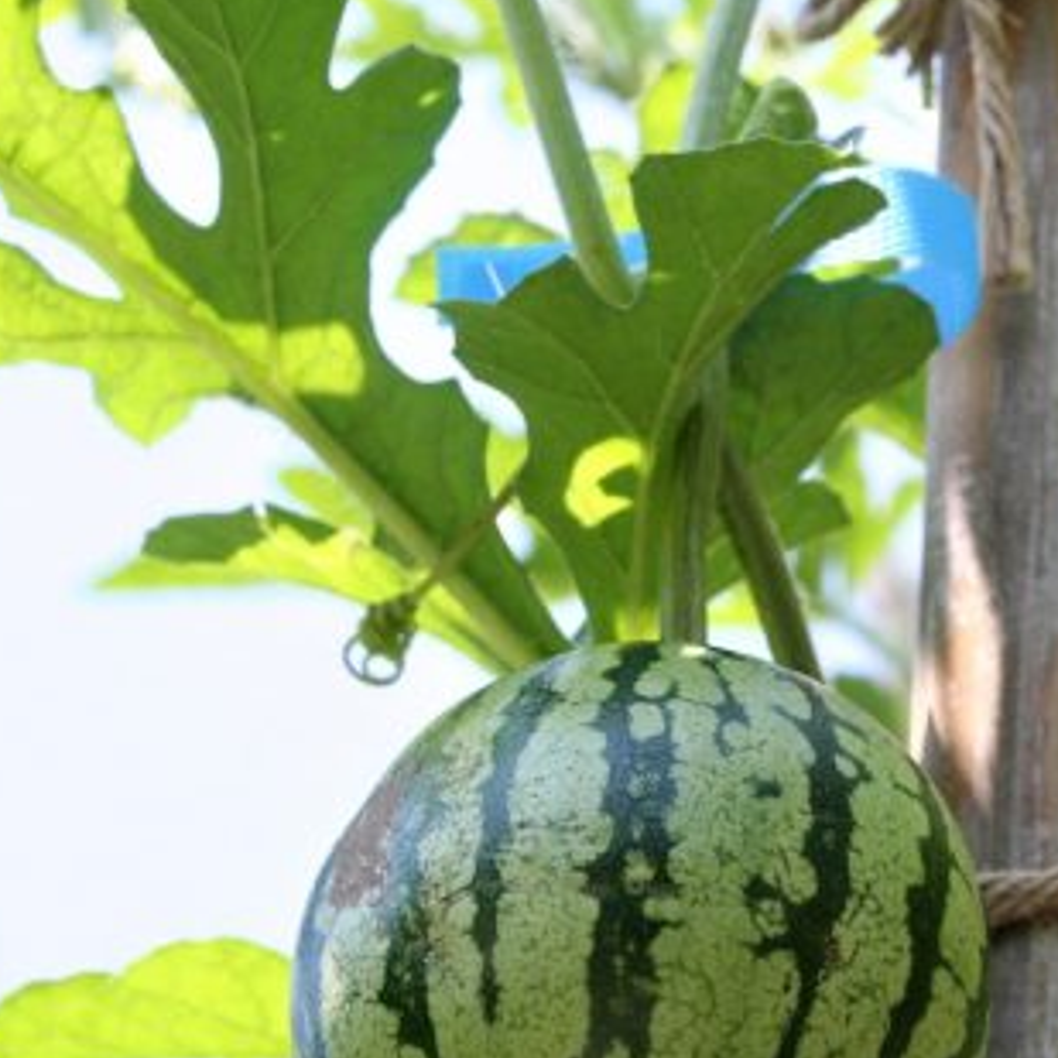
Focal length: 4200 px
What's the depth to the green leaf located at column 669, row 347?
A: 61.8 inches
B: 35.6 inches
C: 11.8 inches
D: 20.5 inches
B
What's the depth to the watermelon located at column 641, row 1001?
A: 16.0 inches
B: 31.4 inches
B
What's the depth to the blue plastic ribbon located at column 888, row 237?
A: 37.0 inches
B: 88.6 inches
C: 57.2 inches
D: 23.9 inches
A
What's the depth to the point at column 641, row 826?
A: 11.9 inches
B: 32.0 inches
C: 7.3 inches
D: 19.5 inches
B
